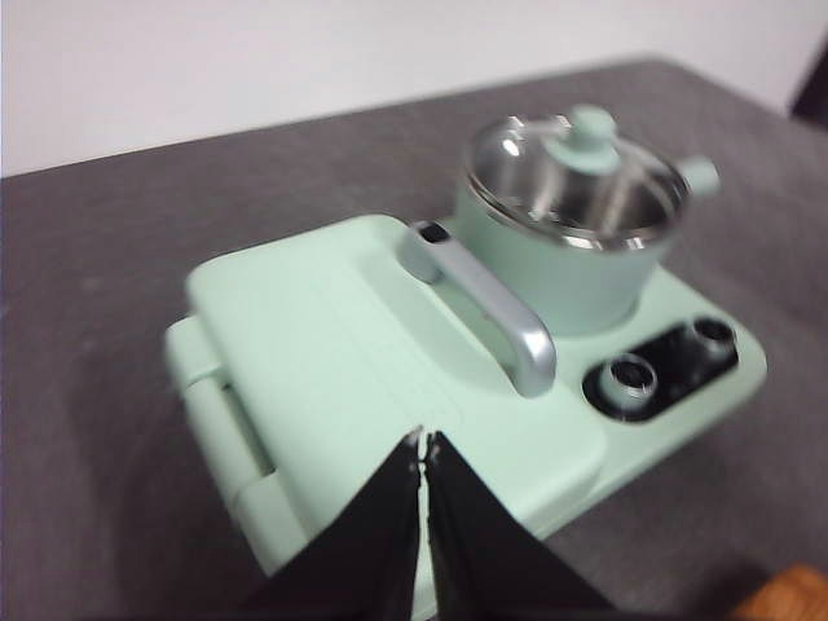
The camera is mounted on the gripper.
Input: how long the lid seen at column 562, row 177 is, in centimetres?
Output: 15.6 cm.
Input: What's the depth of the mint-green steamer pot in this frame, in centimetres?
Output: 36.2 cm.
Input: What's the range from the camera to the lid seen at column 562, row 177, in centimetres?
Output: 41.0 cm.
